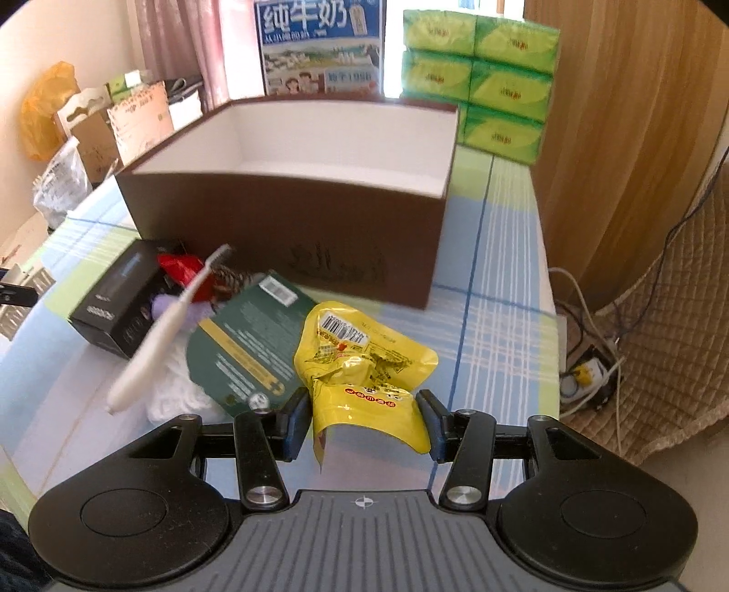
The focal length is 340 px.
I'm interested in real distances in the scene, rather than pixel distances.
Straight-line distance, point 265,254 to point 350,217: 101 mm.
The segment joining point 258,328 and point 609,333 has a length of 821 mm.
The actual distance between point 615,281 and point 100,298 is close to 1063 mm.
